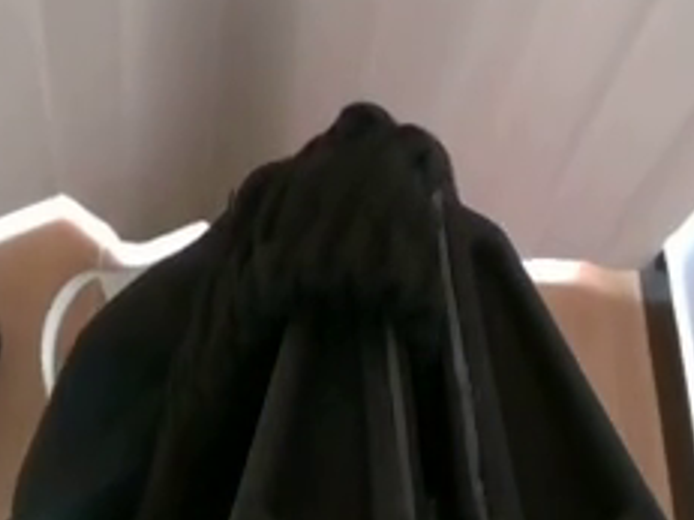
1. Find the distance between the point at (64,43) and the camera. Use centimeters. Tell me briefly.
Around 113.7 cm.
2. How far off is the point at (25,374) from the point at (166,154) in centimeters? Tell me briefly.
Roughly 35.1 cm in a straight line.
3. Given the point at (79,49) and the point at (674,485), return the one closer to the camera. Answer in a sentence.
Pretty sure it's the point at (79,49).
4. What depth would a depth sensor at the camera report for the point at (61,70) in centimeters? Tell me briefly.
About 118.5 cm from the camera.
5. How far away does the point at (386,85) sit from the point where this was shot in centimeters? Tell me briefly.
114.6 cm from the camera.
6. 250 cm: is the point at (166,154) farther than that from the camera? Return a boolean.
false
